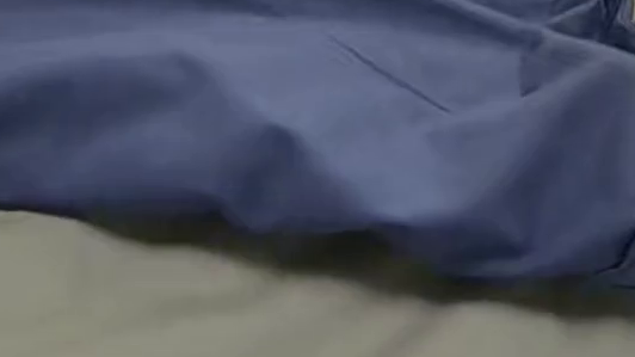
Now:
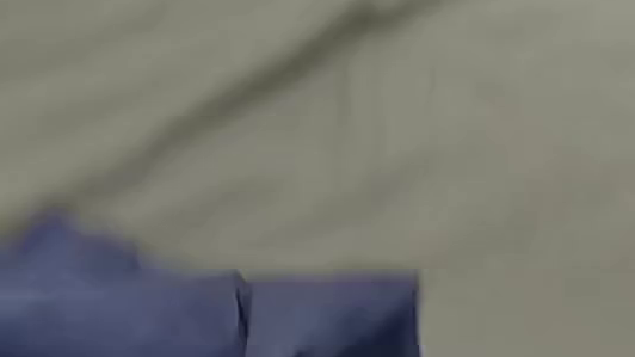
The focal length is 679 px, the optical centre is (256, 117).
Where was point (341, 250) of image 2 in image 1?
hidden
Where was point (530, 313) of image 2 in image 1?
out of view
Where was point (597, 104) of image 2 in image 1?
out of view
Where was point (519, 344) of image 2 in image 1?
out of view
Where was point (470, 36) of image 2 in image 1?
out of view
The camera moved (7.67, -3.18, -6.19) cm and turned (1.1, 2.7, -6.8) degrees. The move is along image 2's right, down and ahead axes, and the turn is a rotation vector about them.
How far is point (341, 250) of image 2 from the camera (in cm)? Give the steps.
Same point in image 1: hidden, so can't triangulate
Estimated depth ≈ 27.5 cm
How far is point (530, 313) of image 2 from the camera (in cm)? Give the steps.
Same point in image 1: out of view, so can't triangulate
Estimated depth ≈ 25.8 cm
